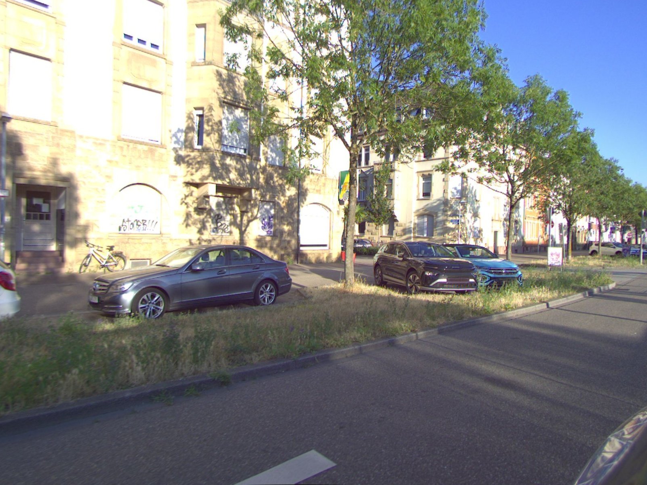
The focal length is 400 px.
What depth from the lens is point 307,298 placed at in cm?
933

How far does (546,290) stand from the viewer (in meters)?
11.2

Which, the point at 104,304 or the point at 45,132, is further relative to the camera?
the point at 45,132

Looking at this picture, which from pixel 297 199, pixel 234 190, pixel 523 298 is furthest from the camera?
pixel 297 199

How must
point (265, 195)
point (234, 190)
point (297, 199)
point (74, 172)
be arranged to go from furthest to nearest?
point (297, 199), point (265, 195), point (234, 190), point (74, 172)

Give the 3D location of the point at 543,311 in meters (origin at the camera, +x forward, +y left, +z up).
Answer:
(8.99, -4.73, -1.42)

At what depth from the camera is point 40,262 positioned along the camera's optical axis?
13.2 metres

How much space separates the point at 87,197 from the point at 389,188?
30655 mm

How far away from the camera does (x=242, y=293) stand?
8754mm

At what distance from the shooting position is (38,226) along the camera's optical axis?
1405cm

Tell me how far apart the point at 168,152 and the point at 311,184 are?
27.6ft

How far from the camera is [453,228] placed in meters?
37.1

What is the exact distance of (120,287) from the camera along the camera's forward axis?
7.11m

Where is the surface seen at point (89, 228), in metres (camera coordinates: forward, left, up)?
(13.99, 8.43, 0.49)

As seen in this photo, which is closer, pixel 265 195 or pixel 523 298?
pixel 523 298

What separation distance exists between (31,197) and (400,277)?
43.5 feet

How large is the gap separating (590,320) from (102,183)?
15.0 meters

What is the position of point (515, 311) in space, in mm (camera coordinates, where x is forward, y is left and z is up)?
(8576, -3944, -1372)

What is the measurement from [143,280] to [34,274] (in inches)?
323

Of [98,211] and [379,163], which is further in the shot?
[379,163]

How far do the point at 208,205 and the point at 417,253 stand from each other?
8.90 metres

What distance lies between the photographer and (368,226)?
42.8 metres

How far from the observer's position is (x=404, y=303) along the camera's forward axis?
821cm
